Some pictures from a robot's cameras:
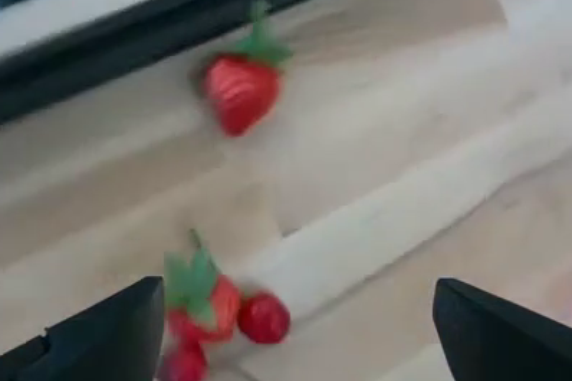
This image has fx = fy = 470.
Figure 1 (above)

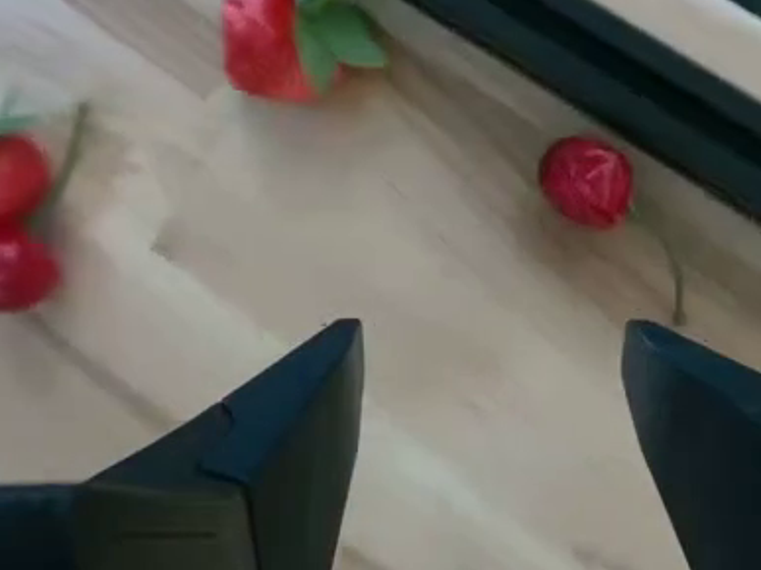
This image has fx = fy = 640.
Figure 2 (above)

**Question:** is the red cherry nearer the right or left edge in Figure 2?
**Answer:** Left.

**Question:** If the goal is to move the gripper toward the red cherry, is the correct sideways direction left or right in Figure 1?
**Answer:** Left.

